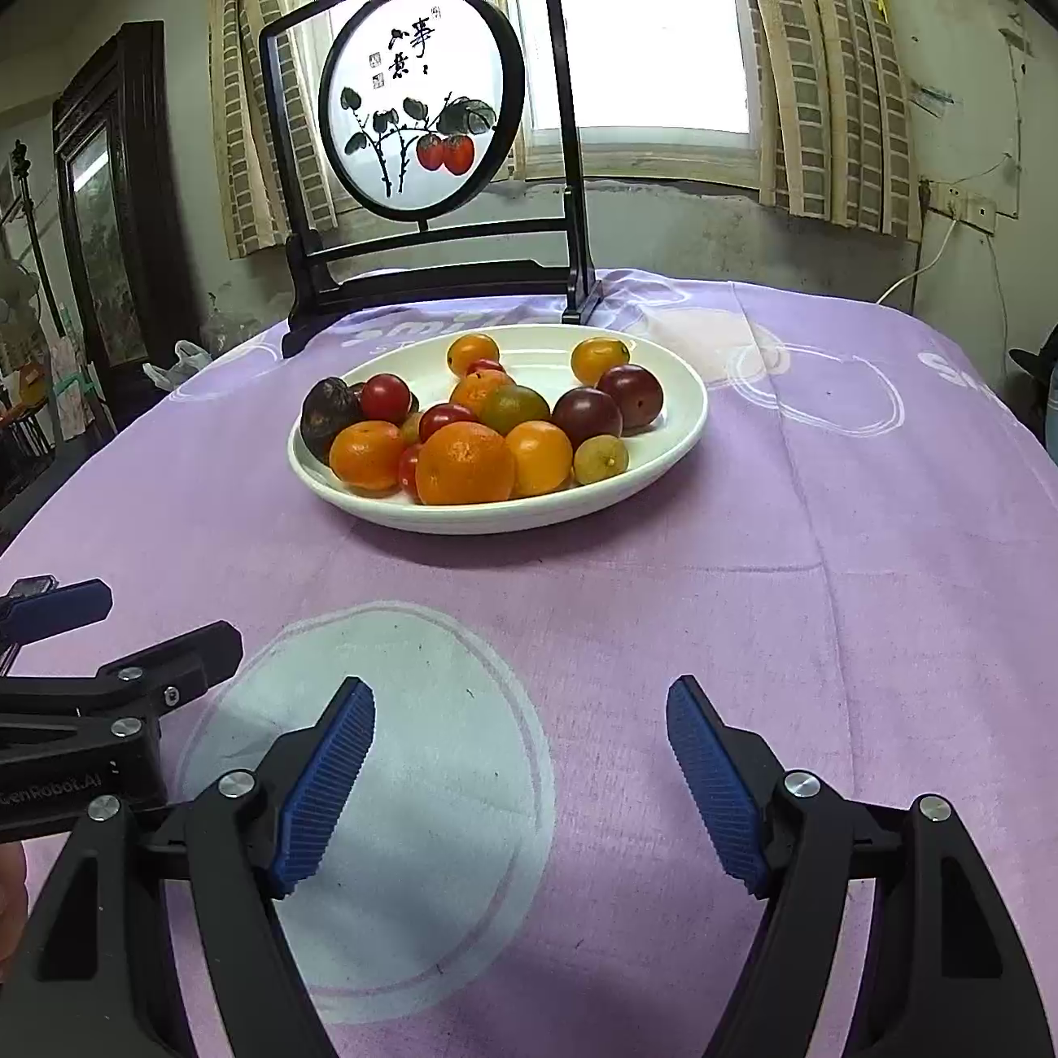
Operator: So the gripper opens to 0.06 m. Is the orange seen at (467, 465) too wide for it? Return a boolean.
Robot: false
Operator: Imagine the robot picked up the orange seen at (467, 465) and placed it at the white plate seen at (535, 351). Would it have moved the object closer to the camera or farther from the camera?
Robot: farther
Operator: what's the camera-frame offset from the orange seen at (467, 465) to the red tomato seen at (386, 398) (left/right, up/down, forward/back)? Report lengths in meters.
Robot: 0.054 m to the left, 0.051 m up and 0.060 m forward
